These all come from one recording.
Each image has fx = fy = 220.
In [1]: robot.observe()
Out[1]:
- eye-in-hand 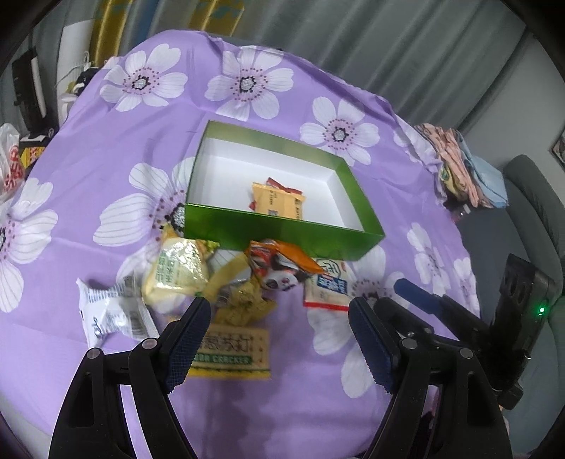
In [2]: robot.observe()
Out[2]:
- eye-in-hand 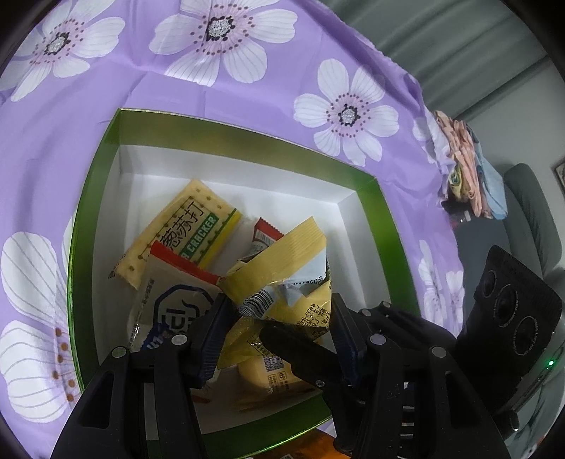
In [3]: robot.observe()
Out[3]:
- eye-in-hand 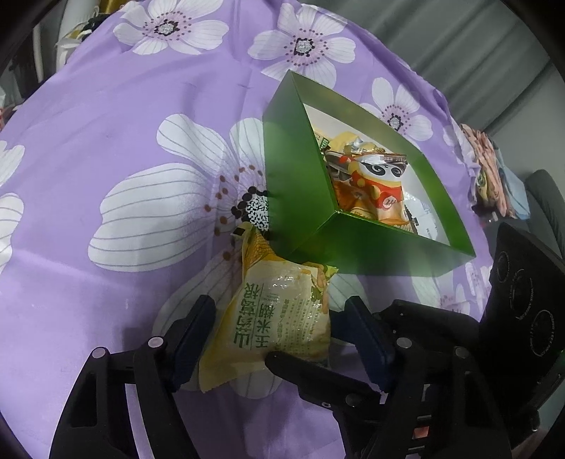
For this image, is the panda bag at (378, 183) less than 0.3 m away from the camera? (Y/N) Y
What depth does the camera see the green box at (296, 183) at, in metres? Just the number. 0.128
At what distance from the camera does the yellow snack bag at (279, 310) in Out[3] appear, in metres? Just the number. 0.105
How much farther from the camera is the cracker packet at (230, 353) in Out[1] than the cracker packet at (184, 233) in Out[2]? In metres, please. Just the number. 0.034
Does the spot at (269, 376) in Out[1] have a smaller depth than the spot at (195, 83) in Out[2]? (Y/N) Y
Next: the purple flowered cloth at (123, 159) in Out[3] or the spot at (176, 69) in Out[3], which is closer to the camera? purple flowered cloth at (123, 159) in Out[3]
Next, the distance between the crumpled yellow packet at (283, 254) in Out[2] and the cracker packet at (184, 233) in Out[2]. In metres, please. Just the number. 0.081
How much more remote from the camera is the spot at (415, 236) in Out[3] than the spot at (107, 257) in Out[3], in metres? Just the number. 0.026
